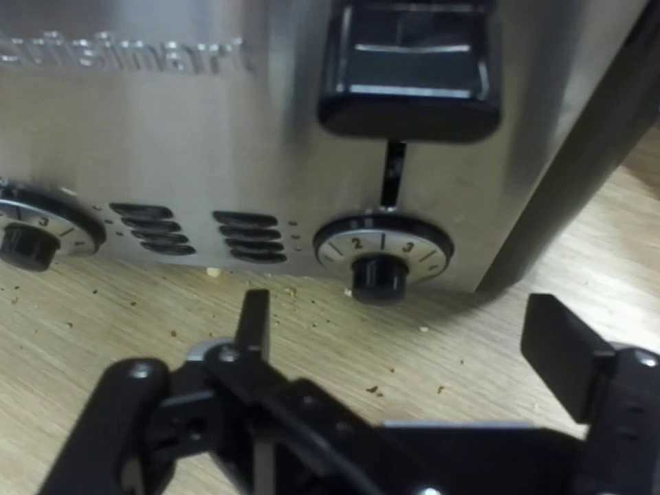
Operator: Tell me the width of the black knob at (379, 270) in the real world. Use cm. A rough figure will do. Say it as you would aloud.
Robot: two centimetres
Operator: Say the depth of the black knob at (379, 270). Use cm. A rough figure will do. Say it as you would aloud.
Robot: eighteen centimetres
